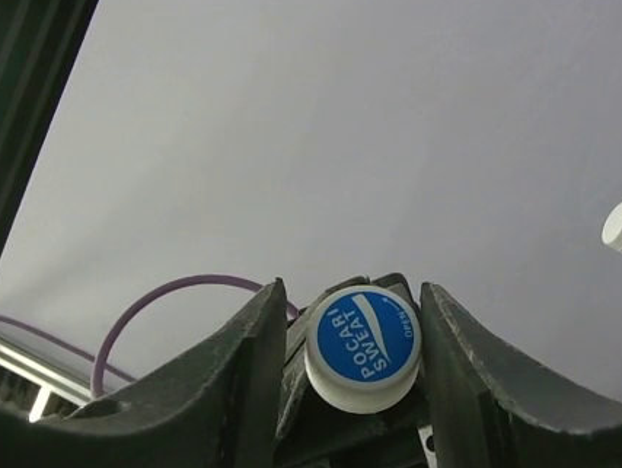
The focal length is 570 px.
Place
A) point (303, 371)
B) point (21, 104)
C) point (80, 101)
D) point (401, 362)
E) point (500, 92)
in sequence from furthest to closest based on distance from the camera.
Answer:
1. point (21, 104)
2. point (80, 101)
3. point (500, 92)
4. point (303, 371)
5. point (401, 362)

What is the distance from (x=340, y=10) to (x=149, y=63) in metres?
0.288

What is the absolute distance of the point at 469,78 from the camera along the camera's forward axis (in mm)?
754

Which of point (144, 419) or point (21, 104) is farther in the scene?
point (21, 104)

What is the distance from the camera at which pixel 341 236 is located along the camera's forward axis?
2.669 feet

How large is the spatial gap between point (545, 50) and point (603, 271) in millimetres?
312

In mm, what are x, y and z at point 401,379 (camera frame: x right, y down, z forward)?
(23, 37, 144)

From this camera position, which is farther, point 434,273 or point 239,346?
point 434,273

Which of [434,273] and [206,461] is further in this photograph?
[434,273]

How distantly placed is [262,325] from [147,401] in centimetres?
3.6

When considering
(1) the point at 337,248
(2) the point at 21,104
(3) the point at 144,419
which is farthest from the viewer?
(2) the point at 21,104

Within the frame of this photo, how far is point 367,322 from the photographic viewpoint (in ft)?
0.497

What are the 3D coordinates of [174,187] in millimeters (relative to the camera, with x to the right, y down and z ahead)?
(-199, -69, 855)

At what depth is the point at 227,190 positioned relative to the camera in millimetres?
840

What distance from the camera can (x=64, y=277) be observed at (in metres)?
0.906

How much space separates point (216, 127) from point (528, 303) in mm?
508

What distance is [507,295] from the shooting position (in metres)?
0.777

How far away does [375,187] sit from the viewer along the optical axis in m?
0.796

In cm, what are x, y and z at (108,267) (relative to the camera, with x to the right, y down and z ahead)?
(-30.4, 5.0, 89.0)

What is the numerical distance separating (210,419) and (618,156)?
0.788 m

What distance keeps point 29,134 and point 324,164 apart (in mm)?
2104

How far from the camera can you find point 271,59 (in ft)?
2.641

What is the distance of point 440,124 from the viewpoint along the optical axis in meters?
0.769
